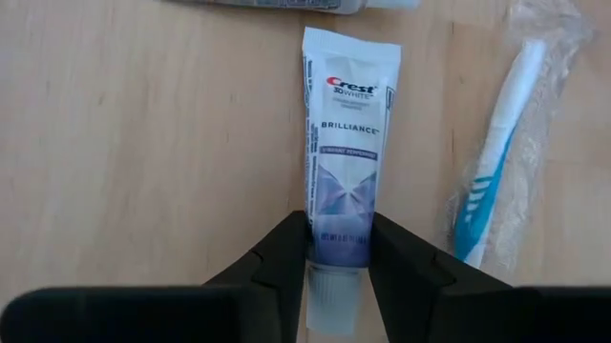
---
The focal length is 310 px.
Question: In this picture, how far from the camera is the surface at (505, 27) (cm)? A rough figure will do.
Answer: 13 cm.

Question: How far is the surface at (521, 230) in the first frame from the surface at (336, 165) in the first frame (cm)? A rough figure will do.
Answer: 8 cm.

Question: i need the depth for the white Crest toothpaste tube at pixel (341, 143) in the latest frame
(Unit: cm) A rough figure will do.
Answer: 10 cm.

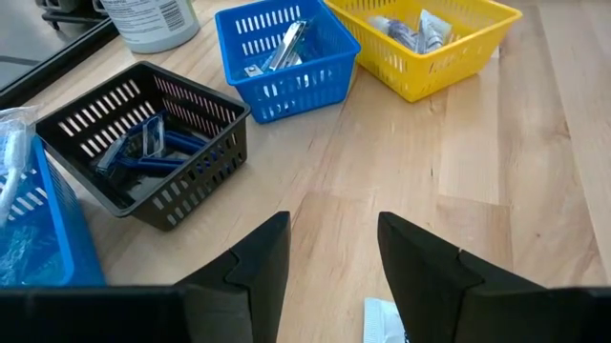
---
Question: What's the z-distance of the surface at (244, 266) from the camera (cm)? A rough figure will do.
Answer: 7 cm.

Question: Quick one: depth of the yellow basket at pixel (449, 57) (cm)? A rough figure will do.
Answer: 26 cm.

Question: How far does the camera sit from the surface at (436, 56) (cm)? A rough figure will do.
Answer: 25 cm.

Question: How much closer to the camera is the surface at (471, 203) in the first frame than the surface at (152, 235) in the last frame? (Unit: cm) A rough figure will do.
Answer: 11 cm.

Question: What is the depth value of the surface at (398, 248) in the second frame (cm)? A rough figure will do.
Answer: 9 cm.

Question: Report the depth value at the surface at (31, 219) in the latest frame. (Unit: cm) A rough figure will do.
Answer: 23 cm.

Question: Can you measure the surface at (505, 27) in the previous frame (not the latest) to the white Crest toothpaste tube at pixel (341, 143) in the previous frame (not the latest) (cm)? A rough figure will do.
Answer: 9 cm.

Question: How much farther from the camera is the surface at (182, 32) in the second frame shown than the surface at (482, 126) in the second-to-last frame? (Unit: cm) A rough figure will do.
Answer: 29 cm.

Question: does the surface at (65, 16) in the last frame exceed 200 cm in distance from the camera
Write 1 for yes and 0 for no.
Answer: 1

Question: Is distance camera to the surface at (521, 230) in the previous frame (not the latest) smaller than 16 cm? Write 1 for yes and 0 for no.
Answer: 1

